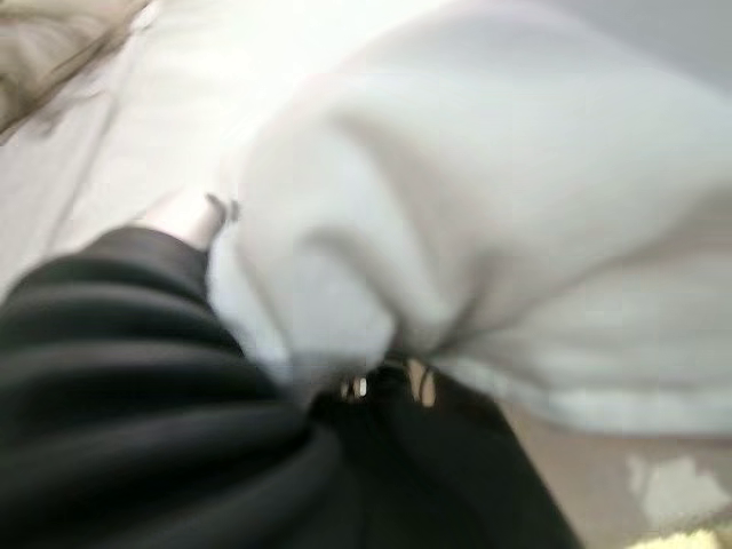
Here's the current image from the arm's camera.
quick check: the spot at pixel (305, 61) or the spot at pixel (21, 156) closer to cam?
The spot at pixel (305, 61)

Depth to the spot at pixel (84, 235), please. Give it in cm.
39.6 centimeters

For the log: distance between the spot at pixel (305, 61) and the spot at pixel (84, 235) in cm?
31.6 centimeters

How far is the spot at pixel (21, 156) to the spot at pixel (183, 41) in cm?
31.8 centimeters

